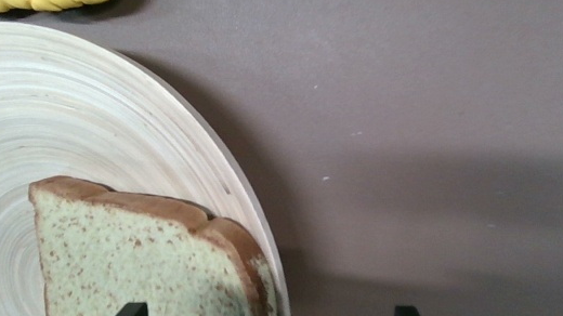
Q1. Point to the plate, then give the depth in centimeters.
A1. <62, 118>, 22.0 cm

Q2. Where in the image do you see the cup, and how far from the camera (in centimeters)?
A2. I can't find the cup in this picture.

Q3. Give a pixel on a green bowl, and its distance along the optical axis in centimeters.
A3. I can't spot any green bowl.

